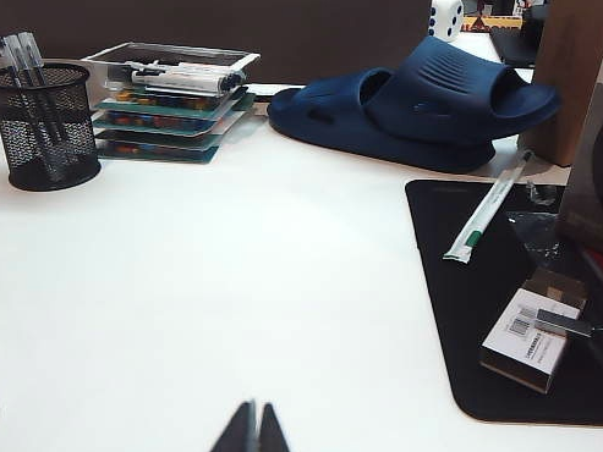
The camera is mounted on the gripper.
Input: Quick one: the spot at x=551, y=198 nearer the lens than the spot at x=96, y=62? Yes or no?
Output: Yes
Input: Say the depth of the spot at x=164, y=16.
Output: About 72.6 cm
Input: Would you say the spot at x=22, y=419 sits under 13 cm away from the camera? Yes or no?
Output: No
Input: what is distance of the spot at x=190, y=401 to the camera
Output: About 30.6 cm
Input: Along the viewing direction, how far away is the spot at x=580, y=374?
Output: About 32.2 cm
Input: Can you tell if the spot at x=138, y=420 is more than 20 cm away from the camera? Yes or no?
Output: Yes
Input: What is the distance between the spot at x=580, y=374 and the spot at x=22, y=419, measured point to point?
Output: About 30.5 cm
